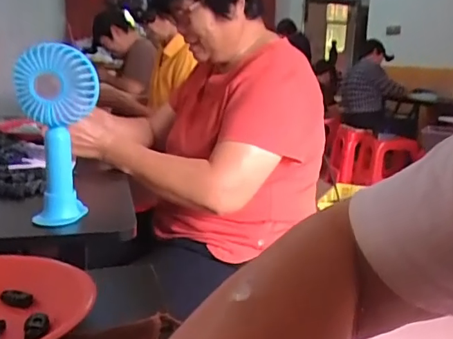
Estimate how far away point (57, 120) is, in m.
0.647
